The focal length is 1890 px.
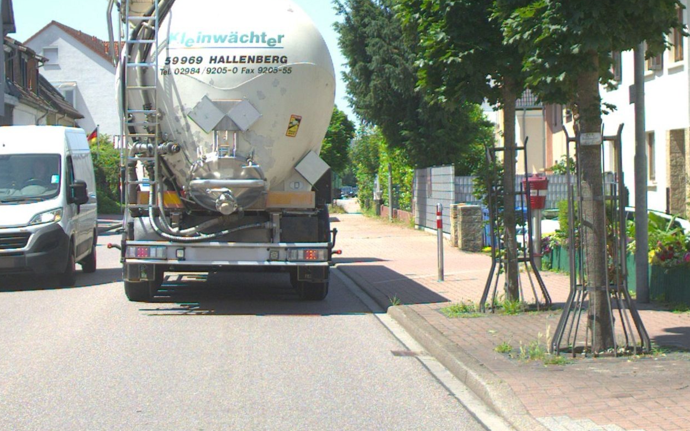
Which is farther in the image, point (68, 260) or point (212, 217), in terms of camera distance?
point (68, 260)

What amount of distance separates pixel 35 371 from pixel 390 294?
10.1 metres

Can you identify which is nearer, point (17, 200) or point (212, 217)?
point (212, 217)

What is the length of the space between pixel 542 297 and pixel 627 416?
418 inches

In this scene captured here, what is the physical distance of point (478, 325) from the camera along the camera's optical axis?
17.9 metres

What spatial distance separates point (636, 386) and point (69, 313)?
31.9 feet

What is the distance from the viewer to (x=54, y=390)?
13.4 m

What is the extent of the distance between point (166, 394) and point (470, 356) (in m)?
2.90

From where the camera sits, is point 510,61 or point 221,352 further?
point 510,61

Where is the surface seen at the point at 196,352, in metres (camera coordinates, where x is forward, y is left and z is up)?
(16.55, 1.30, -1.20)

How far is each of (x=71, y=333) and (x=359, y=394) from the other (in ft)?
19.0

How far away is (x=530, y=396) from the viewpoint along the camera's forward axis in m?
12.4

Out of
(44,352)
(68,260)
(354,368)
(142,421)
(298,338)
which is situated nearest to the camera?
(142,421)

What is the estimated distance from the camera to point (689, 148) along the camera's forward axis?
146 feet

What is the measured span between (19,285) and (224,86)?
329 inches

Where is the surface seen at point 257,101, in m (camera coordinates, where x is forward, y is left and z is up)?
(20.47, 0.95, 1.22)

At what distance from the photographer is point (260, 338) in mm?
18004

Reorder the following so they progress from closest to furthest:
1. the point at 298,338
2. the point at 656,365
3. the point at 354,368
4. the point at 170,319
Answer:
1. the point at 656,365
2. the point at 354,368
3. the point at 298,338
4. the point at 170,319

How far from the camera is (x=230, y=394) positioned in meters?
13.2

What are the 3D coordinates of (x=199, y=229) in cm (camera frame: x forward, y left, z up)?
(2114, 163, -16)

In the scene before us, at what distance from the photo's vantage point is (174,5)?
20.8m

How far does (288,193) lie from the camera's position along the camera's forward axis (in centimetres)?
2119

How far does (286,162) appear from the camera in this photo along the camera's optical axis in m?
20.8
